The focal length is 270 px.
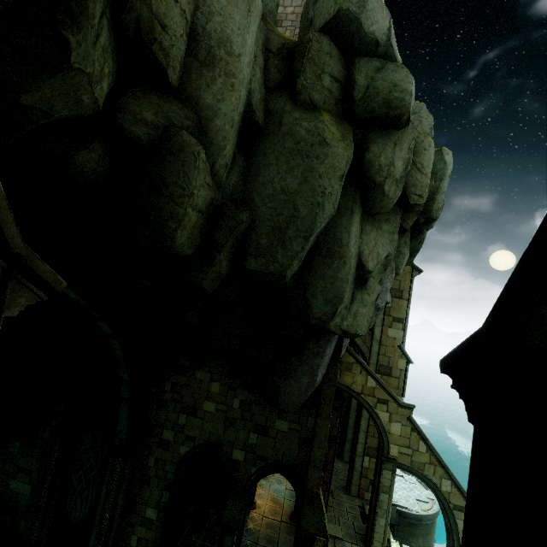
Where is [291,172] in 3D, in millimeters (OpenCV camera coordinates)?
(528, -3049, 8234)

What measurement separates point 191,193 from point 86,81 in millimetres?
2472

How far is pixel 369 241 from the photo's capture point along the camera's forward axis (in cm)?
1012

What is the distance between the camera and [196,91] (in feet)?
21.0

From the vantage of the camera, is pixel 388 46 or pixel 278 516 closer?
pixel 388 46

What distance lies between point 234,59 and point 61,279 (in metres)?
6.22

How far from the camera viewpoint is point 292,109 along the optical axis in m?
8.09

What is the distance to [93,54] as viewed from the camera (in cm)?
400

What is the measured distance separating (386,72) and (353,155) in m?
2.64

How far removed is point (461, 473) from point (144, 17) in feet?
318

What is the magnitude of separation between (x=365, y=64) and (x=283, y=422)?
526 inches

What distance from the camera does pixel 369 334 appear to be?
19.2 metres

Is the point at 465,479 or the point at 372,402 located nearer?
the point at 372,402

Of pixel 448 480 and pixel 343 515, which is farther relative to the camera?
pixel 343 515

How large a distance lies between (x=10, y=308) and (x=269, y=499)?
60.7ft

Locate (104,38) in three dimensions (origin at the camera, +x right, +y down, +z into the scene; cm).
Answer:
(-269, -374, 436)

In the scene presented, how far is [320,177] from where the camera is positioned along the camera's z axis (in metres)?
8.13

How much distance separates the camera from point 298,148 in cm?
815

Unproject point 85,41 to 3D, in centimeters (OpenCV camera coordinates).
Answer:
(-253, -313, 369)

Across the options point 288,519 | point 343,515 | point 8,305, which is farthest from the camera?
point 343,515

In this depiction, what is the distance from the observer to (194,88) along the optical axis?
20.9 ft

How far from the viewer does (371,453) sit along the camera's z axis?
18.2 m

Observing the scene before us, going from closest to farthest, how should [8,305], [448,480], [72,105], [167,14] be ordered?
[8,305] → [72,105] → [167,14] → [448,480]
